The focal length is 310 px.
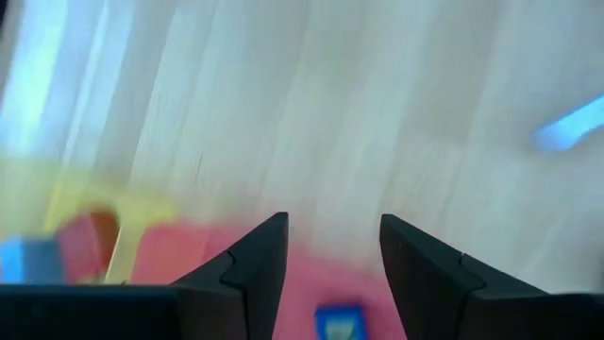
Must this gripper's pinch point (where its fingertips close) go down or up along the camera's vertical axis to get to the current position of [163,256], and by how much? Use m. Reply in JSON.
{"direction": "down", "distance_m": 0.043}

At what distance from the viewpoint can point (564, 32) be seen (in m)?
0.20

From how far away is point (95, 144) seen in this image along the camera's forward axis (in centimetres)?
31.2

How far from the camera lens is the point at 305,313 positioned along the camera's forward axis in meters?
0.24

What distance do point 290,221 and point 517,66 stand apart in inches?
7.86

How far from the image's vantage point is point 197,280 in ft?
0.20

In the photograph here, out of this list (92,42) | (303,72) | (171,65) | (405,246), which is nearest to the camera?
(405,246)

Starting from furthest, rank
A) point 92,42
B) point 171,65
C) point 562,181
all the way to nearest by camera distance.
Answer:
point 92,42 > point 171,65 > point 562,181

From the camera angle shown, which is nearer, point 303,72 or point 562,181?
point 562,181

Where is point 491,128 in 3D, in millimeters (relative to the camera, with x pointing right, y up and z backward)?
(131, 31, -212)

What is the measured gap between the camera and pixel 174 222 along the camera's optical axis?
278 mm

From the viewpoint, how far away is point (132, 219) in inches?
11.53

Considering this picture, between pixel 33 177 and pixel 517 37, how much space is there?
0.47 meters

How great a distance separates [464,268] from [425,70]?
0.643 feet

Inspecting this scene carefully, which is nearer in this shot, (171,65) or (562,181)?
(562,181)

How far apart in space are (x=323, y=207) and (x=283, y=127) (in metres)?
0.07

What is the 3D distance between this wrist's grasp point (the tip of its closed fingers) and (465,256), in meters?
0.05

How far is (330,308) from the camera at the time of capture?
22.2 cm

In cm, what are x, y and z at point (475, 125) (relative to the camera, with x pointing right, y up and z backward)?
(12.1, 3.4, -21.5)

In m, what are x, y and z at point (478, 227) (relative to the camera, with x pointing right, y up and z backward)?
(0.120, -0.037, -0.210)

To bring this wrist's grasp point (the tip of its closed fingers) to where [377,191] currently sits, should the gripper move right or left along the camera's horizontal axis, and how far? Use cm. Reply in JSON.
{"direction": "right", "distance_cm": 4.5}

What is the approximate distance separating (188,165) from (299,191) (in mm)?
109

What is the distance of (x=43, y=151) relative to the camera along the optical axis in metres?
0.33

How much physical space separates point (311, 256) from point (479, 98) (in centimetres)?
17.0

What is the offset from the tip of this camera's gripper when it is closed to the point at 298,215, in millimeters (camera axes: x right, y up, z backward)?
(-15, -15, -137)

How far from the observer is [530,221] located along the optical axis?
20.2 centimetres

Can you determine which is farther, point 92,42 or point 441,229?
point 92,42
